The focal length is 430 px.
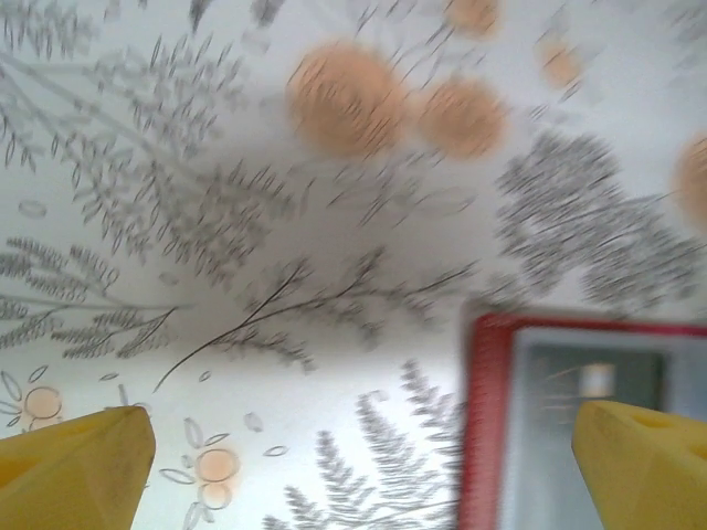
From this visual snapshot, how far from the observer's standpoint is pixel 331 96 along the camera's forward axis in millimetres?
147

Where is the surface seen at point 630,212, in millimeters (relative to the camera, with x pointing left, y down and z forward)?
(-102, -20, 160)

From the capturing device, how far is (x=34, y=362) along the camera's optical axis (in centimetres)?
13.5

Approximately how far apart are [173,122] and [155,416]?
0.317 ft

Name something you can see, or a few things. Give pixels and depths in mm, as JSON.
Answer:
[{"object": "holder", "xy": [483, 420], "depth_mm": 152}]

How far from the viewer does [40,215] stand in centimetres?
13.6

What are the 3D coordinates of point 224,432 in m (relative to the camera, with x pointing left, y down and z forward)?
(0.044, 0.055, 0.141)

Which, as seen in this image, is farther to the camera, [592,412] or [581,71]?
[581,71]

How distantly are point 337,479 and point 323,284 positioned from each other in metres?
0.067

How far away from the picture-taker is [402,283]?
149mm

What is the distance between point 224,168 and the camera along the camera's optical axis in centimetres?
14.3

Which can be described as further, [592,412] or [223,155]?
[223,155]

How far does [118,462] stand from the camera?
81 mm

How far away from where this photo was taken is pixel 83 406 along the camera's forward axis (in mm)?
136

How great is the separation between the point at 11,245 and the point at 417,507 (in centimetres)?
15.9

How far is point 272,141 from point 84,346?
9.0 cm

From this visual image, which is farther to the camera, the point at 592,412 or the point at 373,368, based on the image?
the point at 373,368

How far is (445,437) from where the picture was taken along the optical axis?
15.0 centimetres
